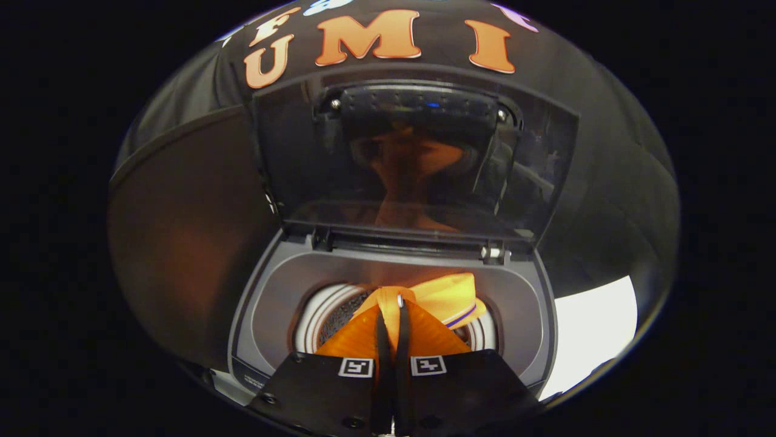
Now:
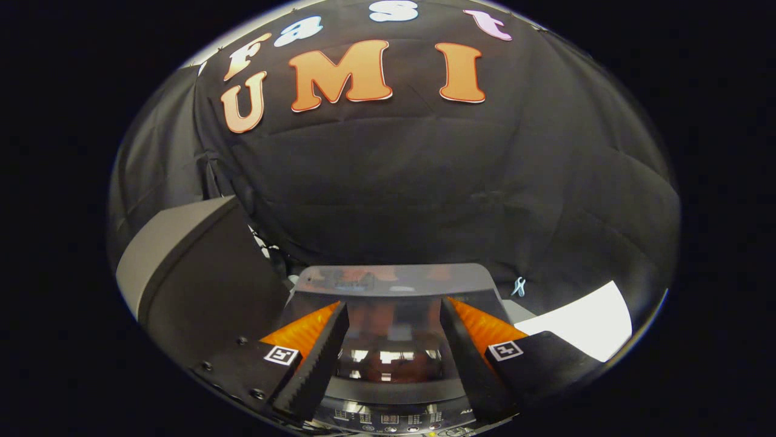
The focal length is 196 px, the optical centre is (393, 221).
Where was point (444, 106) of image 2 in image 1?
[473, 70]
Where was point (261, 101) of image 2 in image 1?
[285, 58]
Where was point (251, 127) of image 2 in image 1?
[271, 81]
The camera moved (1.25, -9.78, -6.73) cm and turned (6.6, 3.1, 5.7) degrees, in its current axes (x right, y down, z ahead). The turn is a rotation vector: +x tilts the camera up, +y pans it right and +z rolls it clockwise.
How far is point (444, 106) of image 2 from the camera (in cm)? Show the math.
In image 1: (473, 70)
Lens distortion: too large to triangulate
Depth by eye ≈ 56.3 cm
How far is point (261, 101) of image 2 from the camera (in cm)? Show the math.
In image 1: (285, 58)
Lens distortion: too large to triangulate
Depth by eye ≈ 51.8 cm
